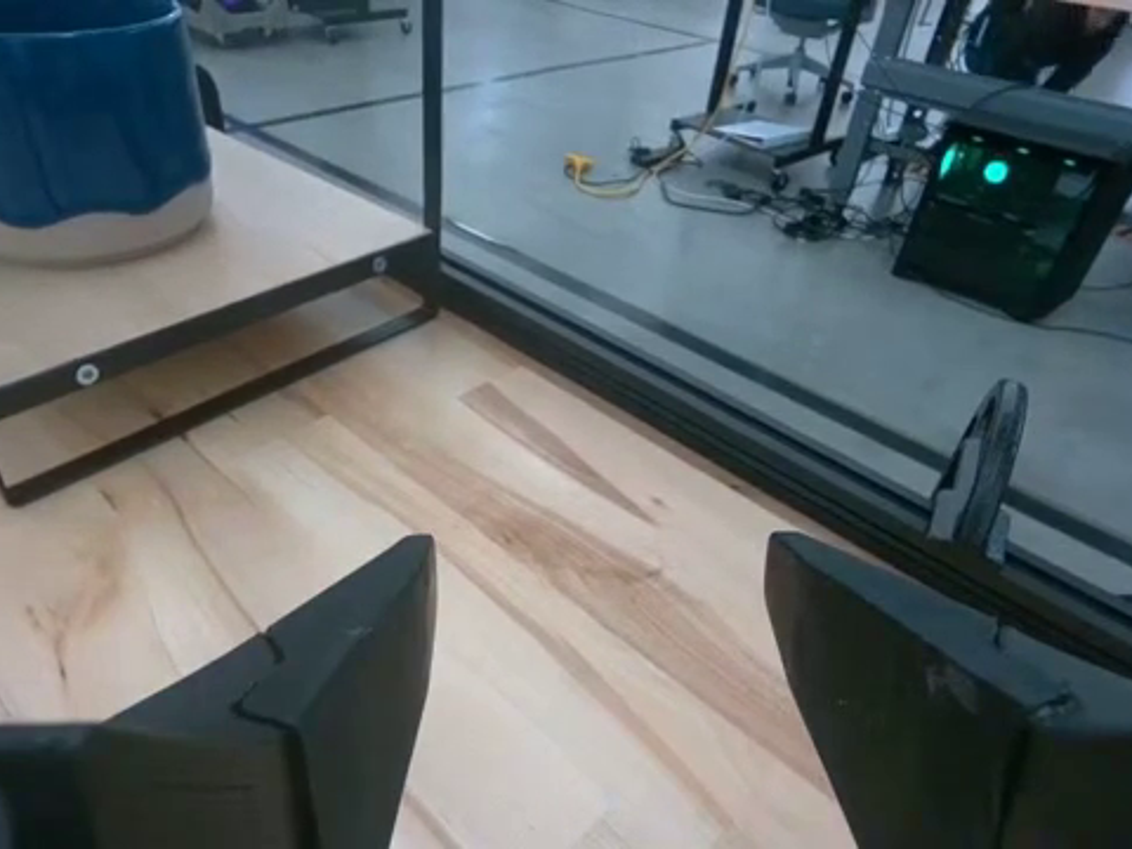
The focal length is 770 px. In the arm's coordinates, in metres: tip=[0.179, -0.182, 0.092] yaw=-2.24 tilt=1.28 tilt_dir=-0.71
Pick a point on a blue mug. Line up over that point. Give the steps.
Blue mug: at (31, 95)
Where the gripper would land: below the picture
Offset right in the picture ≈ -0.187 m
Offset up in the picture ≈ 0.209 m
Picture right, in the arm's axes = (cos(yaw), sin(yaw)) = (cos(-2.24), sin(-2.24)) = (-0.620, -0.784)
Picture up, in the arm's axes = (-sin(yaw), cos(yaw)) = (0.784, -0.620)
Move = offset right × picture right + offset up × picture up = -0.187 × (-0.620, -0.784) + 0.209 × (0.784, -0.620) = (0.280, 0.017) m
Goal = tip + move = (0.179, -0.182) + (0.280, 0.017) = (0.459, -0.165) m
Length of the move = √(0.280² + 0.017²) = 0.281 m
Already lined up (within 0.02 m)? 0.281 ≥ 0.02, so no
